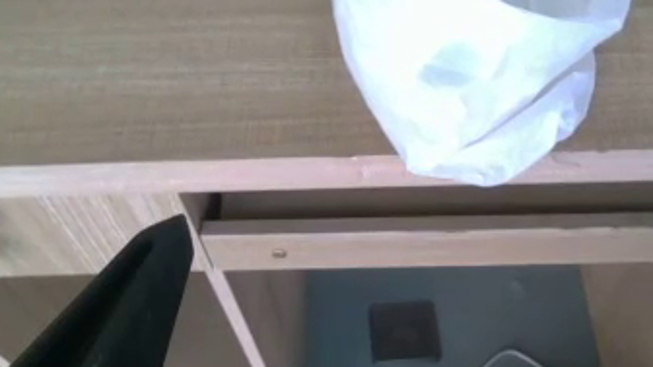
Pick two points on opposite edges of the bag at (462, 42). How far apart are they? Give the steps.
True span: about 14.1 cm
Edges: (341, 42), (599, 42)
Apparent span = 599 - 341 = 258 px
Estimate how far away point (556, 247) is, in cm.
50.3
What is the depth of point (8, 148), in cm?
38.7
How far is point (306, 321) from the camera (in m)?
1.07
